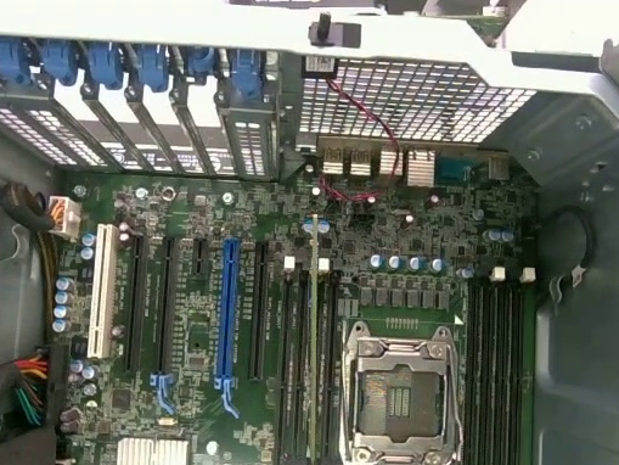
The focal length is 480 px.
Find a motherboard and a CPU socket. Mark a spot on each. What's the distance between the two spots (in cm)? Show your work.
Motherboard: at (253, 326), depth ≈ 31.5 cm
CPU socket: at (399, 408), depth ≈ 31.3 cm
Gap in the image plane ≈ 10.9 cm
Depth gap = 31.5 − 31.3 = 0.2 cm
Distance = √(gap in the image plane² + depth gap²) = √(10.9² + 0.2²) = 10.9 cm
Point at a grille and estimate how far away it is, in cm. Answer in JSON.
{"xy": [428, 101], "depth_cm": 24.0}
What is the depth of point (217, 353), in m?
0.310
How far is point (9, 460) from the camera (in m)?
0.239
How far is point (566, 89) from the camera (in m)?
0.194
